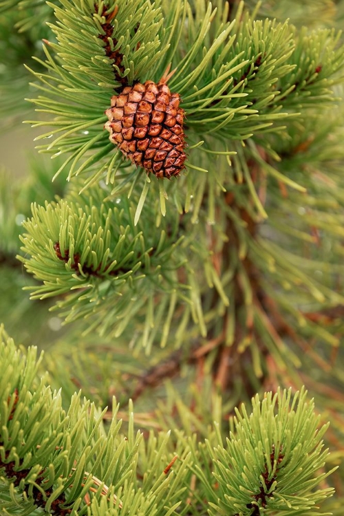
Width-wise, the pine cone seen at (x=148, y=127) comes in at 33 mm.
